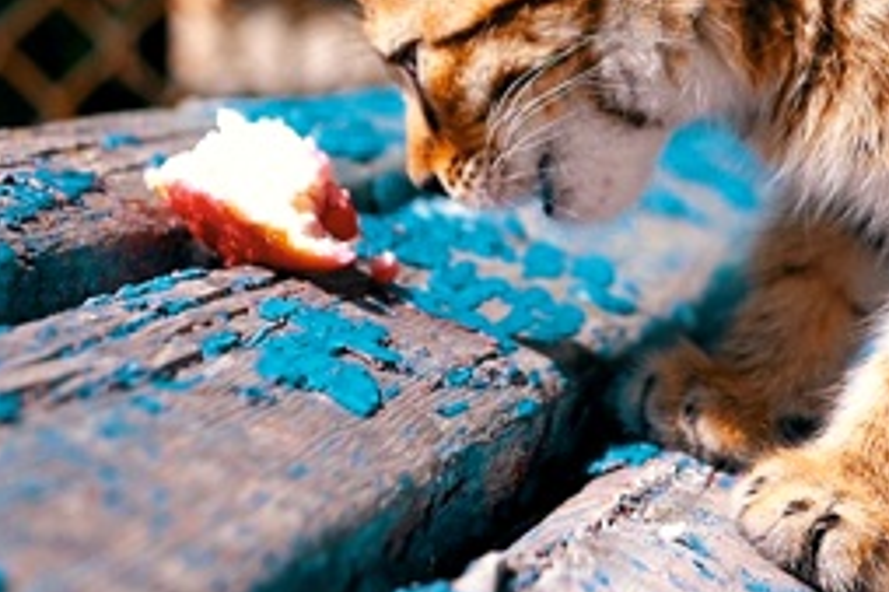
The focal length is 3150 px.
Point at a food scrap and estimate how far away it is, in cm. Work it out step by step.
Position in the image: (264, 201)
Endpoints: (176, 155), (400, 267)
Span in the image = sqrt((400 - 176)^2 + (267 - 155)^2) = 250 px
Physical span ≈ 4.2 cm
Depth = focal length * physical span / span in the image = 3150 * 4.2 / 250 = 52.9 cm
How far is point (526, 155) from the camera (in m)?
0.582
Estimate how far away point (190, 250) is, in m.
0.530
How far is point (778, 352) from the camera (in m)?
0.598
